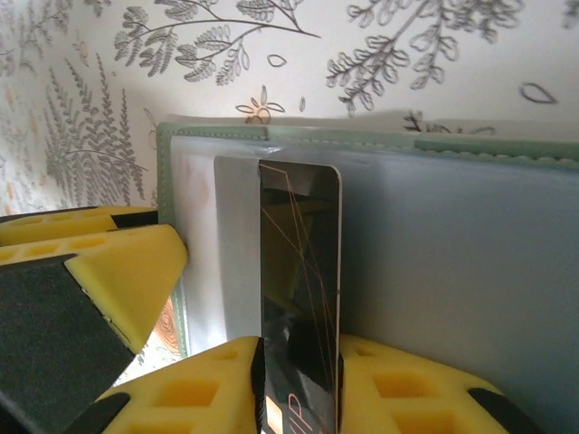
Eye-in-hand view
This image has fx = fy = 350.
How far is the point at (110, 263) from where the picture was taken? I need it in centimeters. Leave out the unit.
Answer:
10.2
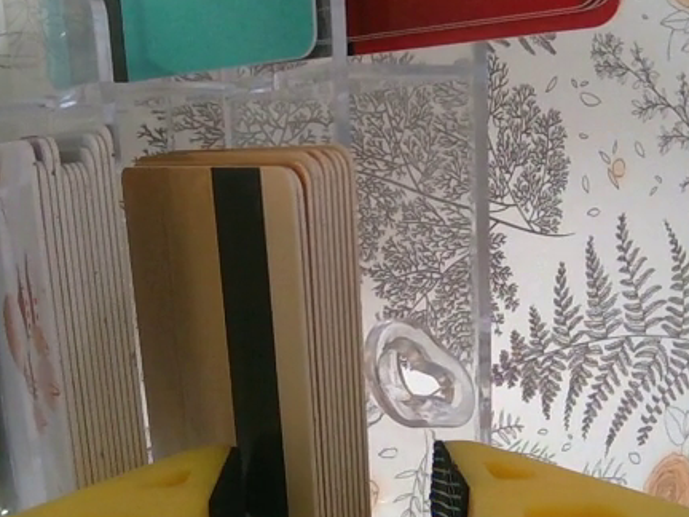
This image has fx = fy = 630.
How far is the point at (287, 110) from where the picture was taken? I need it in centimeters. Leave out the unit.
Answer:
17.6
